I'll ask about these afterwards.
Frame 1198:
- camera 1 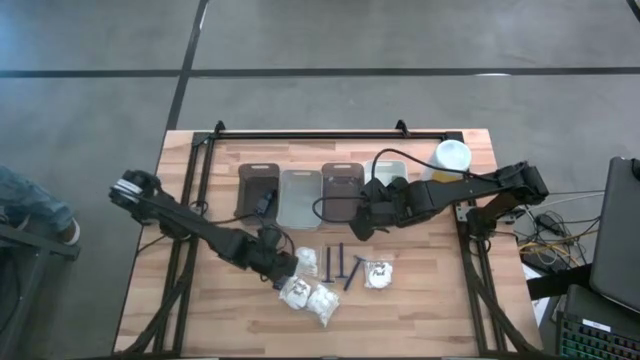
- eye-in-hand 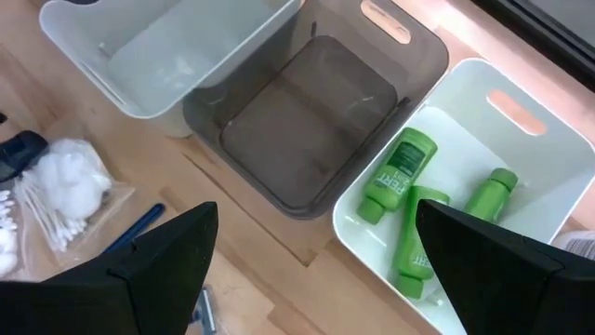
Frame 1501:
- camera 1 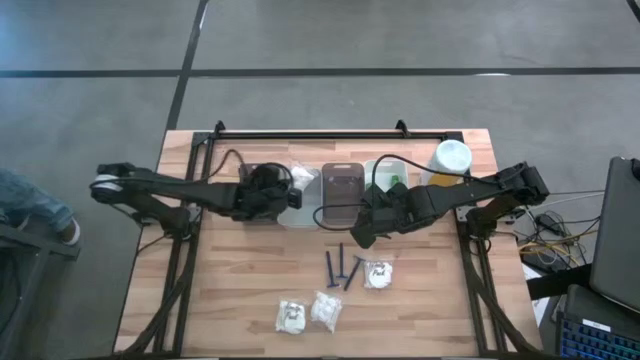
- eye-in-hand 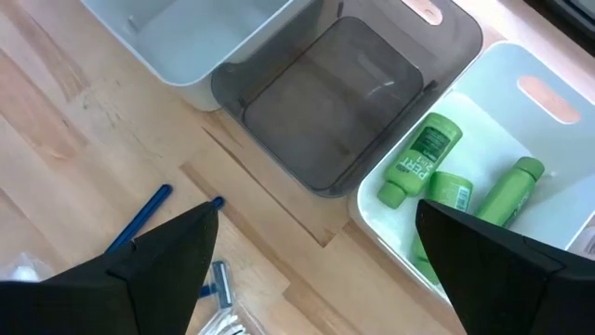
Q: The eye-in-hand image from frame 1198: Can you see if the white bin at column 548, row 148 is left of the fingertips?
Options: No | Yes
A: No
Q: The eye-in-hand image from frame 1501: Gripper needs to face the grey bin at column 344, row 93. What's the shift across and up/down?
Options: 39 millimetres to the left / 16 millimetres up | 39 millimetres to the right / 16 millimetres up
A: 39 millimetres to the right / 16 millimetres up
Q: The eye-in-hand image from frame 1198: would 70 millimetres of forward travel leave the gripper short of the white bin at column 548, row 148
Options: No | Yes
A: Yes
